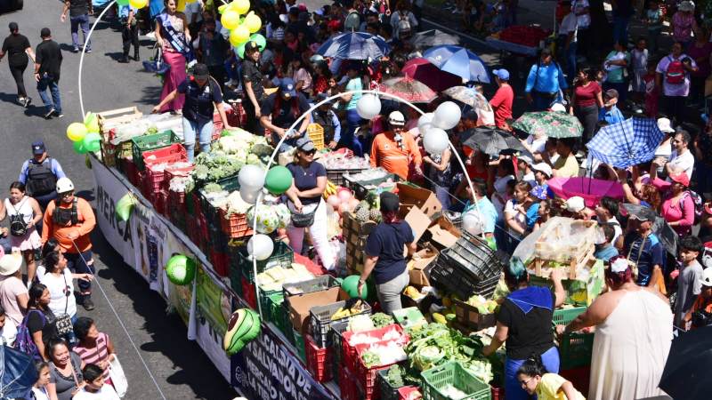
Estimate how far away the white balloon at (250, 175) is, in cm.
968.0
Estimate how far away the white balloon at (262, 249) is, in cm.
975.8
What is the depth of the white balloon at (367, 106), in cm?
1093.4
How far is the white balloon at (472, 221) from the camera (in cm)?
975.8
